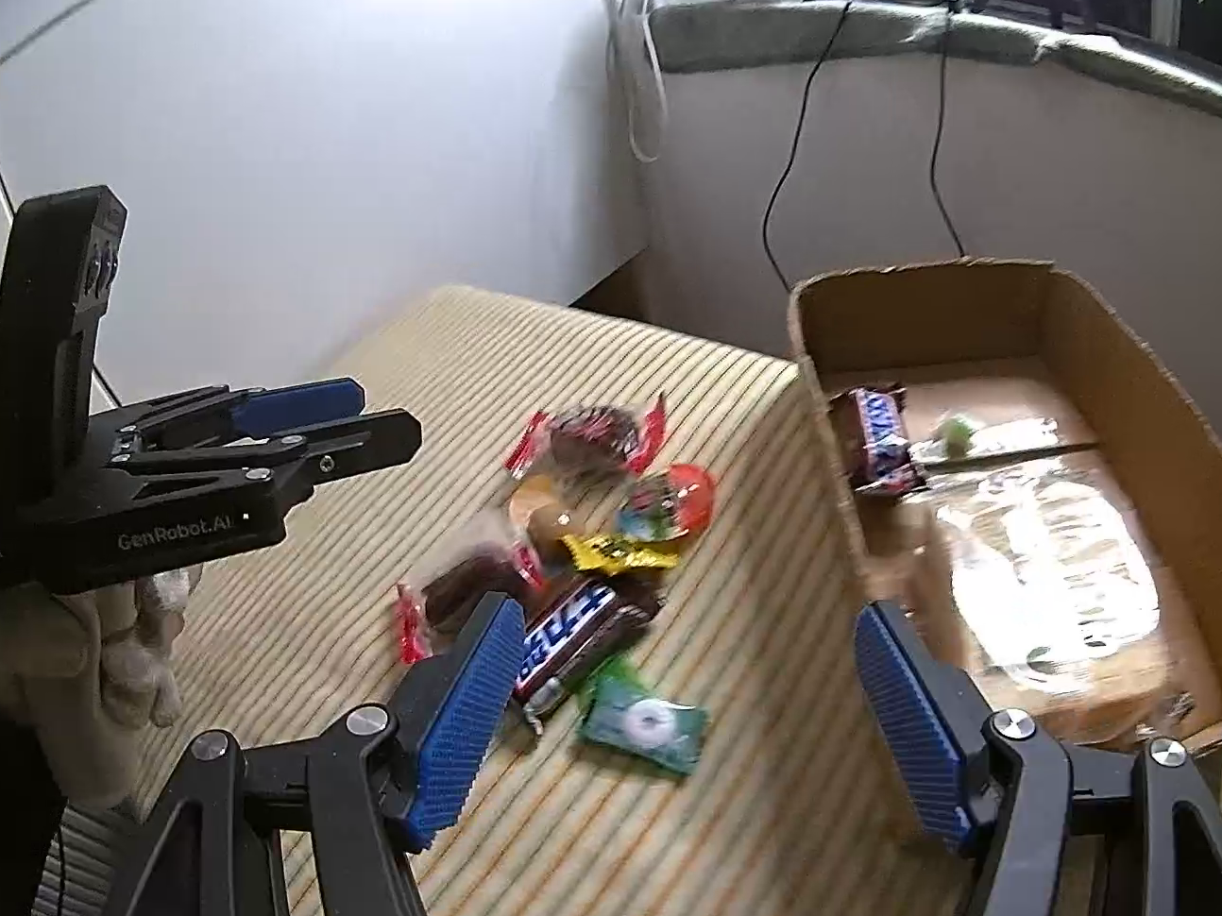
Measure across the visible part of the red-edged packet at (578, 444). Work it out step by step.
Real size ≈ 7.7 cm
Opposite edges: (510, 454), (664, 432)
Size in the image = √((664 − 510)² + (454 − 432)²) = 156 px
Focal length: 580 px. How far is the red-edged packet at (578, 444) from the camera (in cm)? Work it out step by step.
Depth = focal length × real size ÷ size in the image = 580 × 7.7 ÷ 156 = 28.6 cm
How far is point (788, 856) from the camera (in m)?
0.16
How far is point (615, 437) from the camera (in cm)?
26.7
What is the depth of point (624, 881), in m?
0.16
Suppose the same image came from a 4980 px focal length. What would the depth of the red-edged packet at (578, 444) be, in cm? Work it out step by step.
Depth = focal length × real size ÷ size in the image = 4980 × 7.7 ÷ 156 = 245.8 cm
